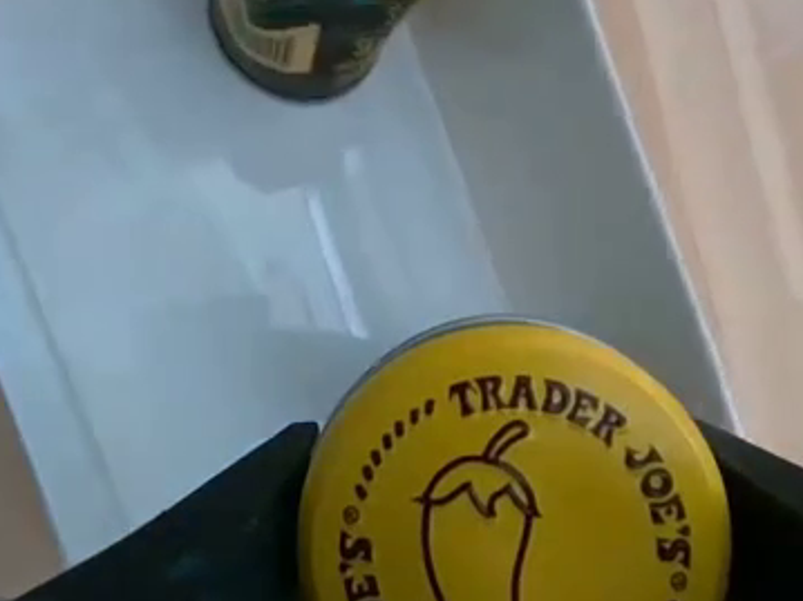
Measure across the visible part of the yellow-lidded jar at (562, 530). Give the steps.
Physical span ≈ 4.6 cm
Endpoints: (298, 530), (730, 530)
Span in the image = 730 - 298 = 432 px
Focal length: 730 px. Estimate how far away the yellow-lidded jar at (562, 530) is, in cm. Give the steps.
Depth = focal length * physical span / span in the image = 730 * 4.6 / 432 = 7.8 cm
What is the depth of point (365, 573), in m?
0.076
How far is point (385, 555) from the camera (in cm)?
7.6
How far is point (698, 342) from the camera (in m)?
0.154
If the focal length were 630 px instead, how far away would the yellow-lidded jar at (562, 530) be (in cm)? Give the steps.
Depth = focal length * physical span / span in the image = 630 * 4.6 / 432 = 6.7 cm
